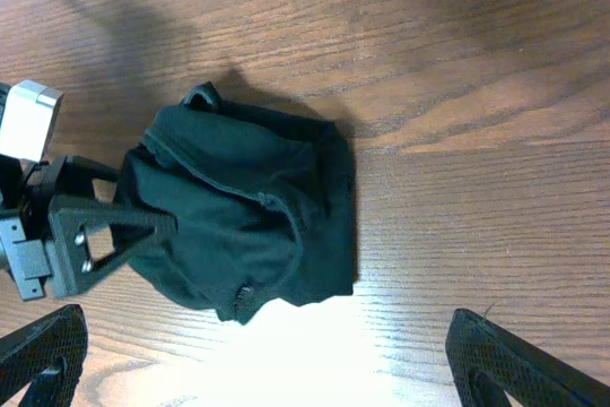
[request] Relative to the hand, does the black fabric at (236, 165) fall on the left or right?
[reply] left
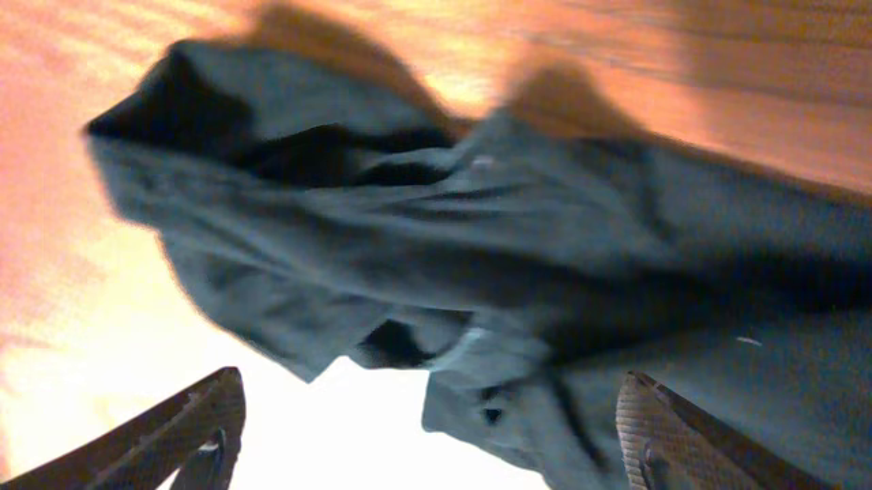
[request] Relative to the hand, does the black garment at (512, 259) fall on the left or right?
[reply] right
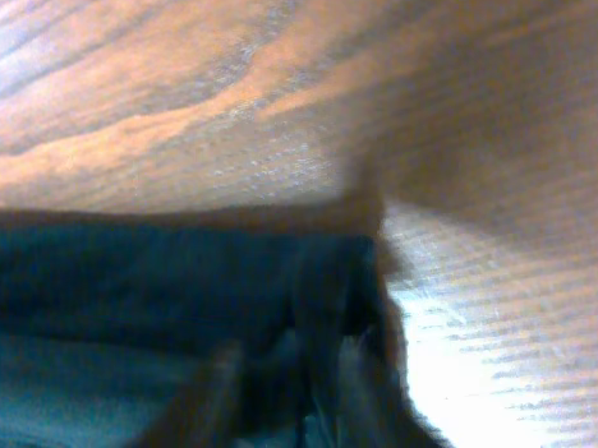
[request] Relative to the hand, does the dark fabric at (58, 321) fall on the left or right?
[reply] left
